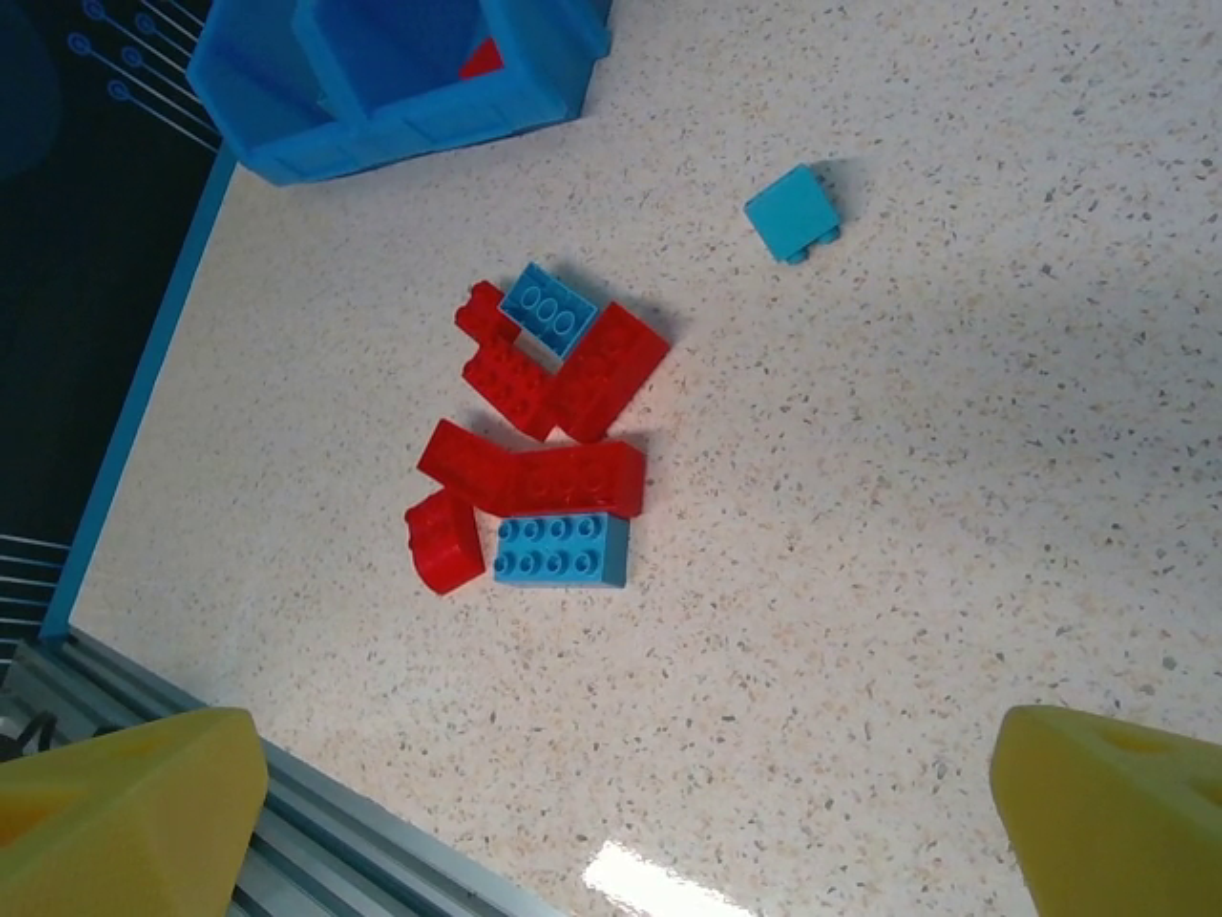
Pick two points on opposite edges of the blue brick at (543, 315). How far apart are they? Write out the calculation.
True size ≈ 3.0 cm
Opposite edges: (530, 333), (564, 288)
Size in the image = √((564 - 530)² + (333 - 288)²) = 56 px
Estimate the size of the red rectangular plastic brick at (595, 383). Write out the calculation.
True size ≈ 6.3 cm
Opposite edges: (562, 427), (642, 322)
Size in the image = √((642 - 562)² + (427 - 322)²) = 132 px
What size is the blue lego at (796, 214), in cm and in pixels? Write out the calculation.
True size ≈ 3.0 cm
Opposite edges: (762, 236), (825, 197)
Size in the image = √((825 - 762)² + (236 - 197)²) = 74 px
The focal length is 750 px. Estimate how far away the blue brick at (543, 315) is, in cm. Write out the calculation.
Depth = focal length × true size / size in the image = 750 × 3.0 / 56 = 40.2 cm
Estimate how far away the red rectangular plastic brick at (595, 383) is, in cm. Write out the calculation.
Depth = focal length × true size / size in the image = 750 × 6.3 / 132 = 35.8 cm
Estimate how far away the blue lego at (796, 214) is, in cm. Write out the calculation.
Depth = focal length × true size / size in the image = 750 × 3.0 / 74 = 30.4 cm
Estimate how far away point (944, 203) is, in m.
0.309
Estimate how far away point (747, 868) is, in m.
0.277
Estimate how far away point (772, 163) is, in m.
0.365
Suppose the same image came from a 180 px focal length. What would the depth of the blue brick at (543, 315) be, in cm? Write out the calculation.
Depth = focal length × true size / size in the image = 180 × 3.0 / 56 = 9.6 cm
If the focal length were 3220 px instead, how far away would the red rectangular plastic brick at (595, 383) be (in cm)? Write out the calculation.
Depth = focal length × true size / size in the image = 3220 × 6.3 / 132 = 153.7 cm
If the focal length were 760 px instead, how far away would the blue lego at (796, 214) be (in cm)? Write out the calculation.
Depth = focal length × true size / size in the image = 760 × 3.0 / 74 = 30.8 cm
